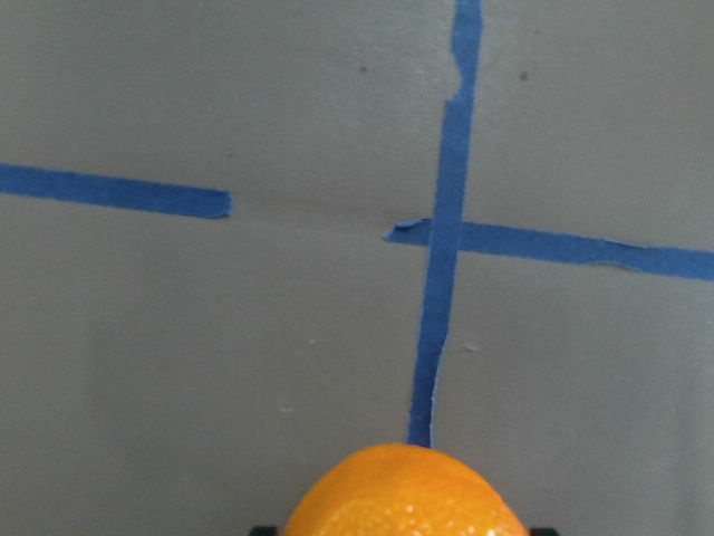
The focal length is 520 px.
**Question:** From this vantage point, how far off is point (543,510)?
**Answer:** It's about 17.0 centimetres away.

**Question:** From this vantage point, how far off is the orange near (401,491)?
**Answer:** It's about 13.6 centimetres away.

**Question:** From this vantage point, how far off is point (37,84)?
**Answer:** It's about 17.0 centimetres away.

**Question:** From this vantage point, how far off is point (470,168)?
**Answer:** It's about 17.4 centimetres away.

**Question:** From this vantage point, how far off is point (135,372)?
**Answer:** It's about 16.8 centimetres away.

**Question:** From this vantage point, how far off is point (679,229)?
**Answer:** It's about 17.6 centimetres away.

